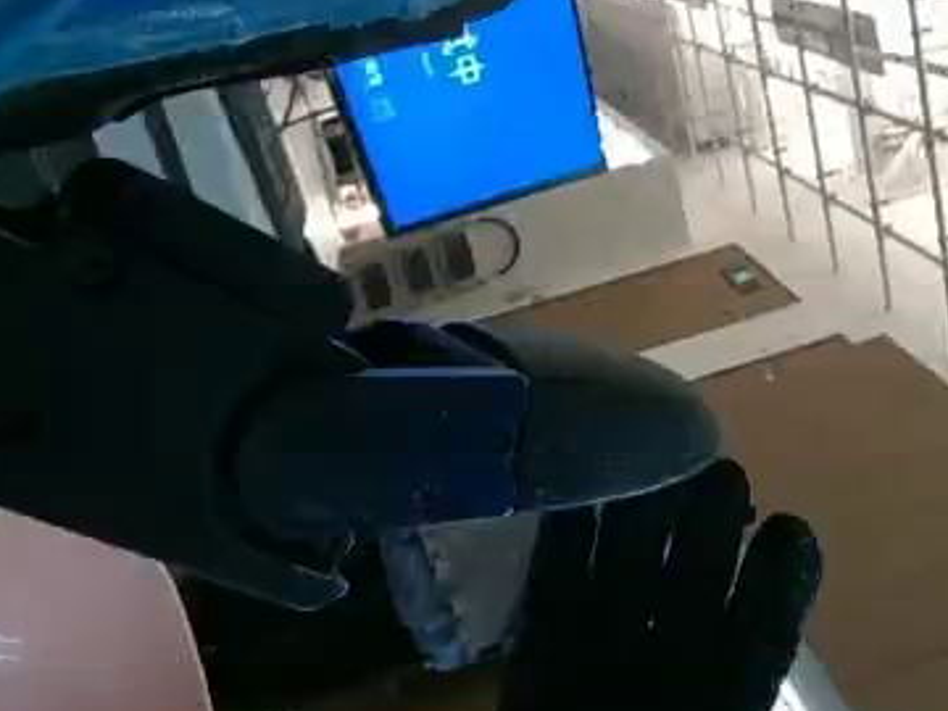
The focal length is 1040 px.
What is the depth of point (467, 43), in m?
1.378
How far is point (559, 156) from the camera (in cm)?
151.3
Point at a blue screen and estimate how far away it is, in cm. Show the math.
Pixel: (475, 104)
Opposite edges: (357, 141), (587, 64)
Apparent span = √((587 − 357)² + (141 − 64)²) = 243 px
True span ≈ 33.6 cm
Distance = focal length × true span ÷ apparent span = 1040 × 33.6 ÷ 243 = 143.8 cm
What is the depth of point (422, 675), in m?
2.737
